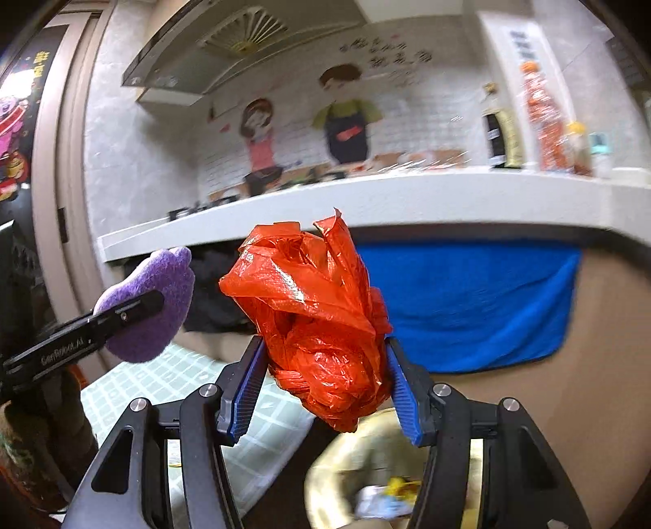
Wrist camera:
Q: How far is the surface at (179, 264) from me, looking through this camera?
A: about 0.167 metres
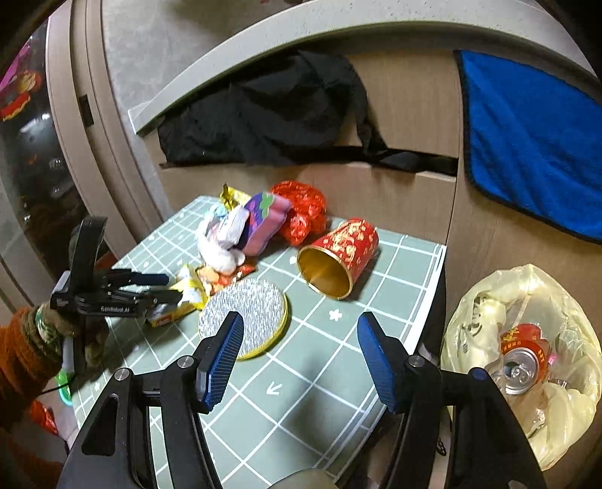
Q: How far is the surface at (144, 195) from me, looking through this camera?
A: about 0.731 metres
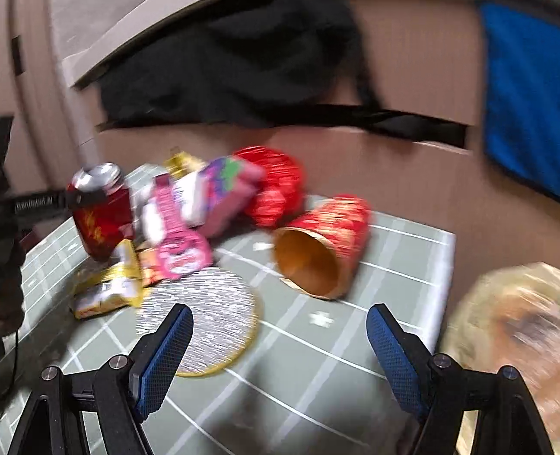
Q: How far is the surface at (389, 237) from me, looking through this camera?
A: about 0.257 metres
